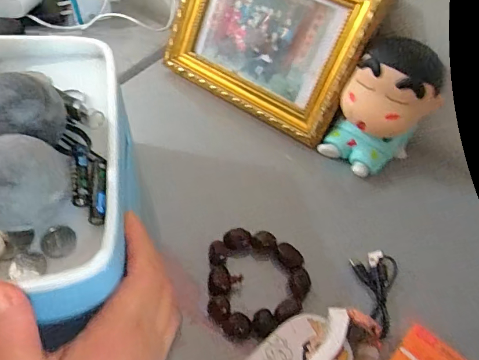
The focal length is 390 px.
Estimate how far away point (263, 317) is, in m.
0.298
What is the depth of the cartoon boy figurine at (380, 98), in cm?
35.7
